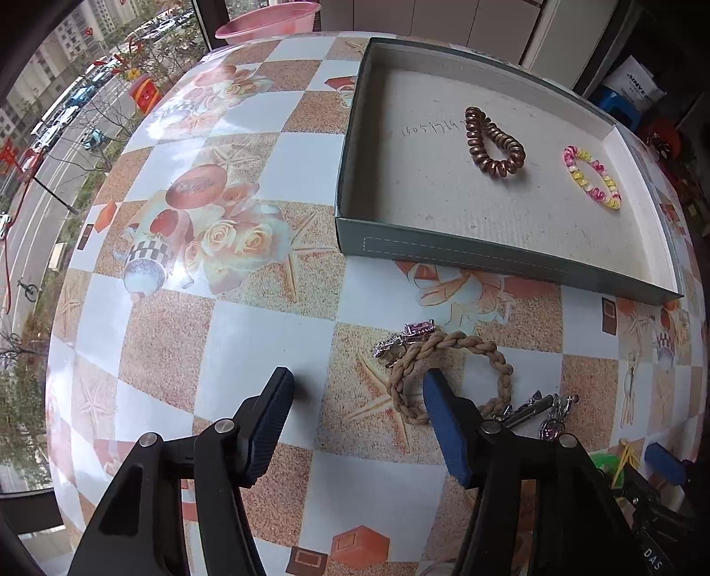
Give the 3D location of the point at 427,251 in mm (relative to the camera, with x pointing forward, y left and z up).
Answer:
(123, -32, 24)

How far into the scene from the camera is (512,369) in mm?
122

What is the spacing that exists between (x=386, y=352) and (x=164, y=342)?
0.406 feet

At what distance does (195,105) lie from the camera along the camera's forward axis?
182 millimetres

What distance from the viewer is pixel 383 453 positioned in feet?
0.379

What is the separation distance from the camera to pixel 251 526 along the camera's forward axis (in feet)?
0.335

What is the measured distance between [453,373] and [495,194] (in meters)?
0.113

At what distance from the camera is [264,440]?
7.6cm

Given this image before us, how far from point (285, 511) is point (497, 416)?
0.385ft

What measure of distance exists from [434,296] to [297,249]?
0.076 m

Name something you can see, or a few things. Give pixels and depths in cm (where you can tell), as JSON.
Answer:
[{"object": "tan braided bracelet", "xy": [462, 344]}, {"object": "purple-stone ring", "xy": [417, 331]}, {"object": "grey-green box", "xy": [488, 262], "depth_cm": 12.3}, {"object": "brown spiral hair tie", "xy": [493, 142]}]

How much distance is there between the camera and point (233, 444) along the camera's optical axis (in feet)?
0.225

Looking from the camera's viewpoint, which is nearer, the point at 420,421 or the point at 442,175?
the point at 420,421

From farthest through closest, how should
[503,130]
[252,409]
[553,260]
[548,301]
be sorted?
[503,130] → [548,301] → [553,260] → [252,409]

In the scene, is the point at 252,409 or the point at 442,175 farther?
the point at 442,175

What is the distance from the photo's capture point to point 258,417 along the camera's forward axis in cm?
7.9

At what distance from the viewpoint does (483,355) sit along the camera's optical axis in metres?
0.121

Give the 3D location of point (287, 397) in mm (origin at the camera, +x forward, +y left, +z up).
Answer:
(108, 29, -40)
